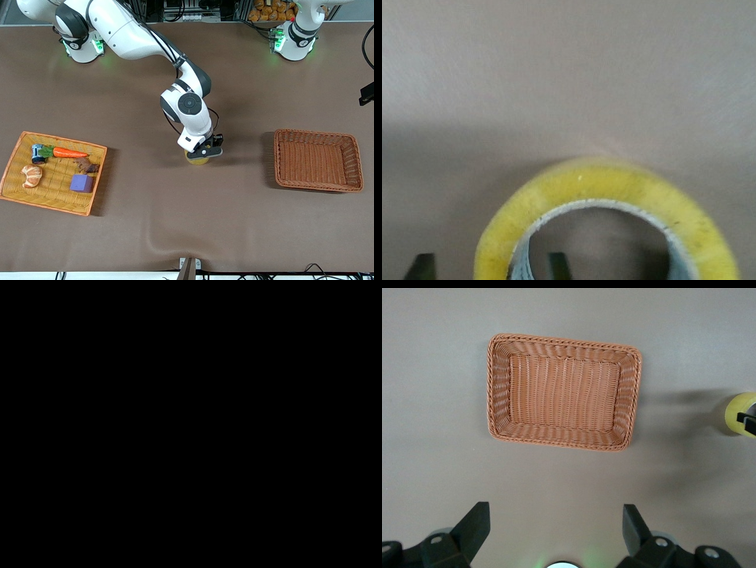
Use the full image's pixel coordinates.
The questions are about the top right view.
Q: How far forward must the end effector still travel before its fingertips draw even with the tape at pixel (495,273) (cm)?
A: 1 cm
